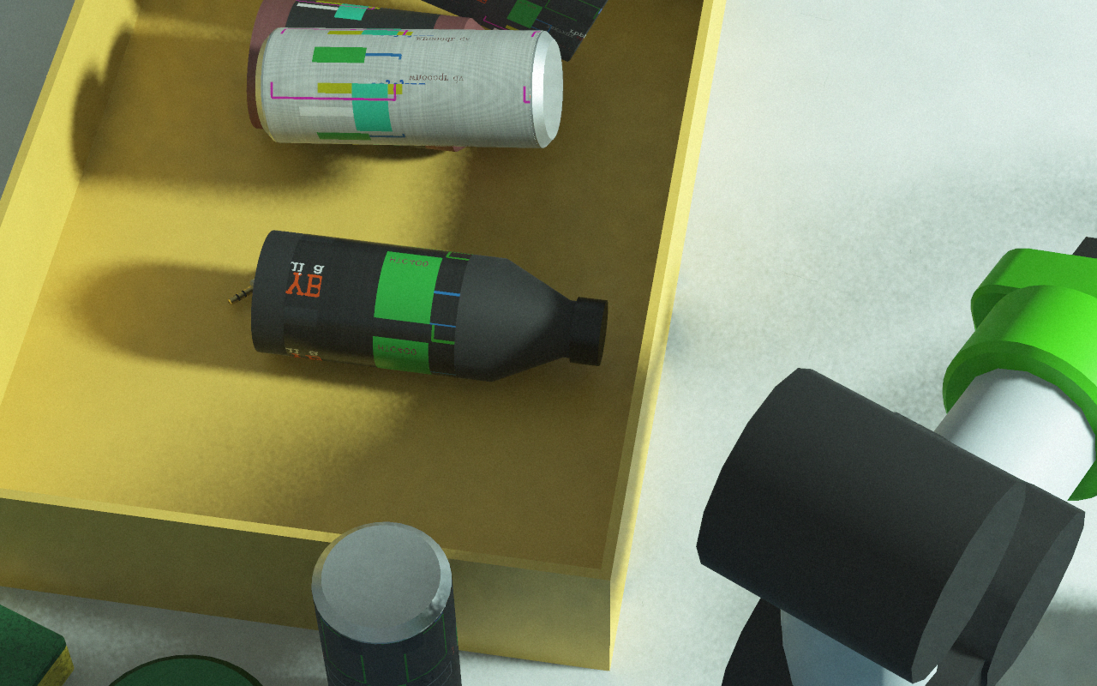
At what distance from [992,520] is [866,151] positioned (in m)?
0.52

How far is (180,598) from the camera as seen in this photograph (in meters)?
1.11

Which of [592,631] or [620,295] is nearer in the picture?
[592,631]

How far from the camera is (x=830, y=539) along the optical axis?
0.77 m

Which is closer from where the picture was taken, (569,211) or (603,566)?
(603,566)

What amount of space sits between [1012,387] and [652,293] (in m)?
0.23

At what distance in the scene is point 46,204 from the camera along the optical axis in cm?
121.5

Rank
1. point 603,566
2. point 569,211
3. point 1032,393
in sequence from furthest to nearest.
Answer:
1. point 569,211
2. point 603,566
3. point 1032,393

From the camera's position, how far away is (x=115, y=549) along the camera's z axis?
1.09 m

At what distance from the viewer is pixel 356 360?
1169mm

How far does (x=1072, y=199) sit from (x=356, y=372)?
0.35m

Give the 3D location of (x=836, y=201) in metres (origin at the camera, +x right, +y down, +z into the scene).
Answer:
(0.139, -0.068, 1.251)

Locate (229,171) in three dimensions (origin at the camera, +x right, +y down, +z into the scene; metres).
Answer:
(-0.156, -0.084, 1.264)

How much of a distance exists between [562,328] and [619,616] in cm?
13.3

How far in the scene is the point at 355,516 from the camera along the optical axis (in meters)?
1.15

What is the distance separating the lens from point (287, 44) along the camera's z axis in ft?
3.88

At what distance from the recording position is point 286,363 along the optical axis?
3.924ft
